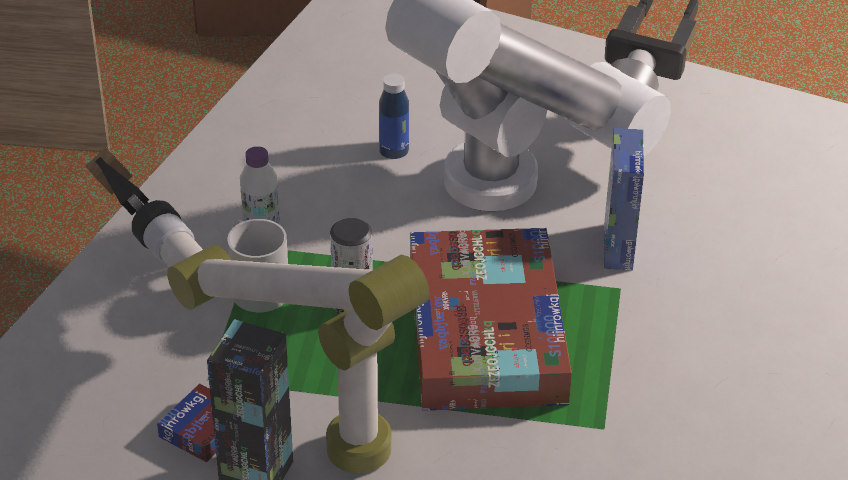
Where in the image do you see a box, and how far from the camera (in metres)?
(623, 198), 2.345 metres

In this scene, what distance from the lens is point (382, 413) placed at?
2224 mm

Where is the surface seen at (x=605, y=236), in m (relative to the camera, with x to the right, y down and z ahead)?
(0.245, -0.005, 2.432)

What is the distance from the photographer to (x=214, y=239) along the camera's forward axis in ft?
8.09

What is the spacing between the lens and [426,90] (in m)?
2.73

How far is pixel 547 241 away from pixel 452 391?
0.28m

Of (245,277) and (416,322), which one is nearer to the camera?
(245,277)

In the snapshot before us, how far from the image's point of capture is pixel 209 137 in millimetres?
2636

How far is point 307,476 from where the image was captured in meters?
2.15

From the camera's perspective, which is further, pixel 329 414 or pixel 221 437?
pixel 329 414

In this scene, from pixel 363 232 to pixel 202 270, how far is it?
0.21 metres

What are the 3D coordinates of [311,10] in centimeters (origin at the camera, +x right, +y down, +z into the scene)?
(-18.0, -36.7, 288.6)

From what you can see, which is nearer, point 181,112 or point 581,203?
point 581,203

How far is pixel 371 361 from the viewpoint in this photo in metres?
2.06

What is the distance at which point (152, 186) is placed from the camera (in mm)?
2550

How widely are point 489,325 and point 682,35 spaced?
1.977 feet

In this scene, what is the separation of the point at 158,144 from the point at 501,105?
53.41 inches

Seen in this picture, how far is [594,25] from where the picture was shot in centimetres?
393.7
